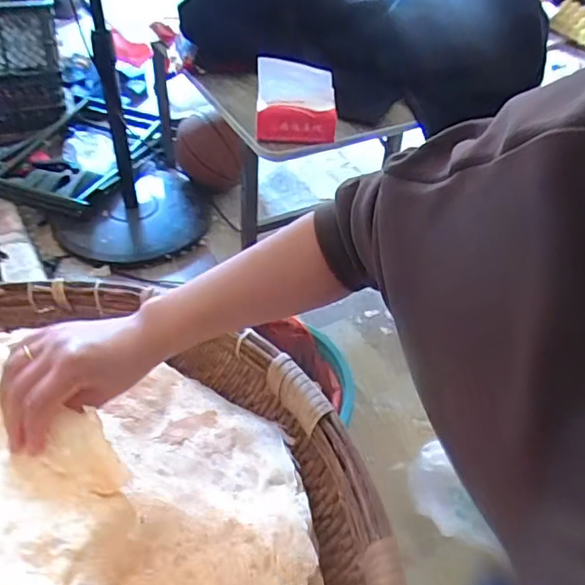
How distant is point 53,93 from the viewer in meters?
1.469

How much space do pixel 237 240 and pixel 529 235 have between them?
1078 millimetres

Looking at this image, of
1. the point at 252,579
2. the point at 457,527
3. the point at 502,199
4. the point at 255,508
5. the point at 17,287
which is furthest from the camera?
the point at 457,527

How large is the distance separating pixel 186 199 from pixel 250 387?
877 millimetres

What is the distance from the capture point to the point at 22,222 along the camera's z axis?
4.194 ft

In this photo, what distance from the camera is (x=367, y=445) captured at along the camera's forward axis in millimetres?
1011

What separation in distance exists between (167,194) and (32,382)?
3.339 feet

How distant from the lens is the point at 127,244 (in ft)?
4.133

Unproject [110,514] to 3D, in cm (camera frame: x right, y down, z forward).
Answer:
(-12.8, 15.6, 39.8)

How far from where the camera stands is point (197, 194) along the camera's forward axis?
1.403 metres

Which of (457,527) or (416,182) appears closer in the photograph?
(416,182)

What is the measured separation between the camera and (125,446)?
51.8 centimetres

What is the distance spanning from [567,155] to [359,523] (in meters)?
0.347

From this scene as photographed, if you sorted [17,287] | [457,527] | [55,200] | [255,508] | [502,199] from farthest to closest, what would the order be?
[55,200] > [457,527] > [17,287] > [255,508] > [502,199]

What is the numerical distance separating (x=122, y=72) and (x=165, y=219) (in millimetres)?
624

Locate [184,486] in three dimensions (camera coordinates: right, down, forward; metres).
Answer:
(-0.095, 0.170, 0.497)

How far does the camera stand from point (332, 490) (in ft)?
1.719

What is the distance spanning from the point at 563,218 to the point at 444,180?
0.104m

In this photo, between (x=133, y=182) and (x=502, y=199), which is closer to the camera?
(x=502, y=199)

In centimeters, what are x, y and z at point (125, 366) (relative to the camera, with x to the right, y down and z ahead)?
(-13.7, 6.0, 46.4)

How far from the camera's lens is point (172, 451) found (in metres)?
0.524

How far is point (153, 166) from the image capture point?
1.452 meters

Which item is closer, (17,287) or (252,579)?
(252,579)
